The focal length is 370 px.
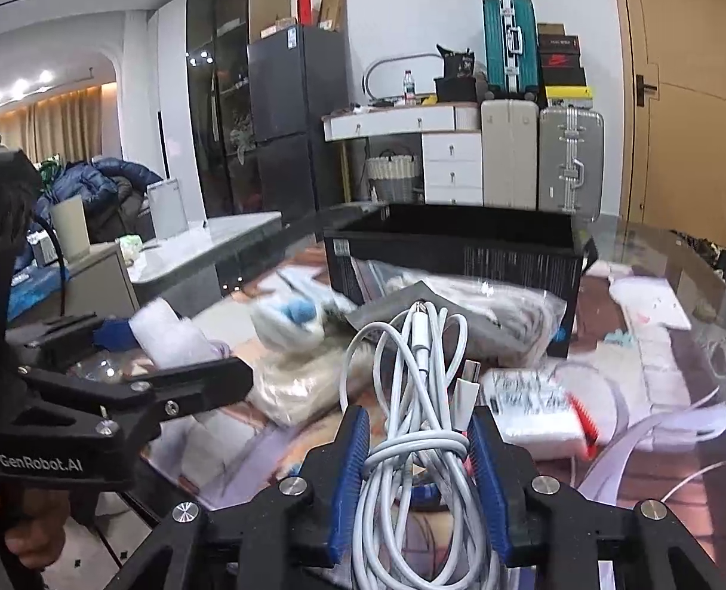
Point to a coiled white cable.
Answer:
(421, 451)

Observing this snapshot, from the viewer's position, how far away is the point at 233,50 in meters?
2.277

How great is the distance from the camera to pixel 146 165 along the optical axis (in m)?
2.895

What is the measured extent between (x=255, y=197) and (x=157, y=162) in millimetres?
1285

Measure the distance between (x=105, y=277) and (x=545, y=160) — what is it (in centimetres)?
191.0

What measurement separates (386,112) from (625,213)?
5.432ft

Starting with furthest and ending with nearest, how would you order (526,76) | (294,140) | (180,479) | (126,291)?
1. (294,140)
2. (526,76)
3. (126,291)
4. (180,479)

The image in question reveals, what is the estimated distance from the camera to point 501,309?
0.582ft

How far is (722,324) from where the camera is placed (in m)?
0.202

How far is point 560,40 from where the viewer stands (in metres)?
1.459

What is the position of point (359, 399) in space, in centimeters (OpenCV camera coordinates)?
(-0.3, 5.8, 19.9)

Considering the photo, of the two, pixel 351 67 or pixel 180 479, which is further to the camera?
pixel 351 67

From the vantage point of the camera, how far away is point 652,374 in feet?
0.559

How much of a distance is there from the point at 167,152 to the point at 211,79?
879 millimetres

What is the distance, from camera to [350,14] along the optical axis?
215.9 centimetres

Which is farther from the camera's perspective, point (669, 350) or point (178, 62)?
point (178, 62)

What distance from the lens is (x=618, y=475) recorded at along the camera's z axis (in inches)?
4.61

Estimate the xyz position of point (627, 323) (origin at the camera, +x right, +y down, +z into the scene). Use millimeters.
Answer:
(199, 18, 226)

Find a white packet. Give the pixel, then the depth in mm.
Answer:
(532, 409), 139 mm
